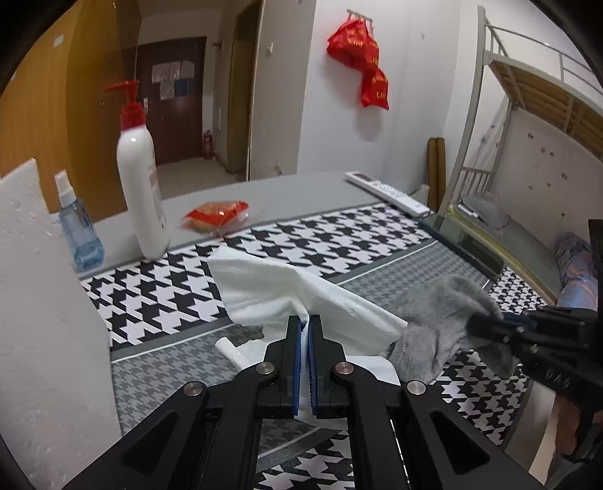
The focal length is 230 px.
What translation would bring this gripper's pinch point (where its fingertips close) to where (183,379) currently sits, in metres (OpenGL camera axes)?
(-0.086, -0.050, -0.005)

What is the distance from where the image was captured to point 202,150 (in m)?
3.08

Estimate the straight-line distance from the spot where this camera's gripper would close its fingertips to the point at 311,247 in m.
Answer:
0.15

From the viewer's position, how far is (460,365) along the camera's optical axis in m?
0.16

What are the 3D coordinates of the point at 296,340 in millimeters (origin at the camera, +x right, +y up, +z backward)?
(-3, -34, -98)

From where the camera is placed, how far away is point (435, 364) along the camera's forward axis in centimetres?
14.2

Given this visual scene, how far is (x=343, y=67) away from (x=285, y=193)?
1.17m

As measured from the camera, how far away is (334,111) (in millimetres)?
1130

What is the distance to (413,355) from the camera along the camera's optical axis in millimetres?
144

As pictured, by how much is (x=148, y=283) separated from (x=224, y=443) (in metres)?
0.21

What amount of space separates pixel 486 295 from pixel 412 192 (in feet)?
7.05

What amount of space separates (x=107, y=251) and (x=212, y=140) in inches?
134.34

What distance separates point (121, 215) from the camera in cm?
29.5

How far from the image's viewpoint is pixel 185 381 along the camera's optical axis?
13.6 cm

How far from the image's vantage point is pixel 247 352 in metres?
0.12

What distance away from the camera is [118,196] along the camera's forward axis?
1503mm

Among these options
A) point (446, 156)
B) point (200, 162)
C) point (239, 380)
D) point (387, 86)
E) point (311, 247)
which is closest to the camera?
point (239, 380)

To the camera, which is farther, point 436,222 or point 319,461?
point 436,222

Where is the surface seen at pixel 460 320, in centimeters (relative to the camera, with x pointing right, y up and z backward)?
(12.7, -4.7, -15.2)

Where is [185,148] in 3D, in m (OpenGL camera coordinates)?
(-1.798, 1.753, -2.920)

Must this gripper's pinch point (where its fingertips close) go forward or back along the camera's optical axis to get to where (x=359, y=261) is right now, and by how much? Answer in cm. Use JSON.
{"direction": "forward", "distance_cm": 12.8}

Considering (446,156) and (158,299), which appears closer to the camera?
(158,299)

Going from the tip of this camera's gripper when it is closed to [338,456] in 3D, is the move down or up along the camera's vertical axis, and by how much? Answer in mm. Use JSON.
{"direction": "down", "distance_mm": 87}

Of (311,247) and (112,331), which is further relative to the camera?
(311,247)

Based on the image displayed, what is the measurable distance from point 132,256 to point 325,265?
0.760ft

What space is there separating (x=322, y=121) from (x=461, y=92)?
5.363ft

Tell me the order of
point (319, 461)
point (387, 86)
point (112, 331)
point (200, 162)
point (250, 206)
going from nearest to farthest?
point (319, 461) → point (112, 331) → point (250, 206) → point (387, 86) → point (200, 162)
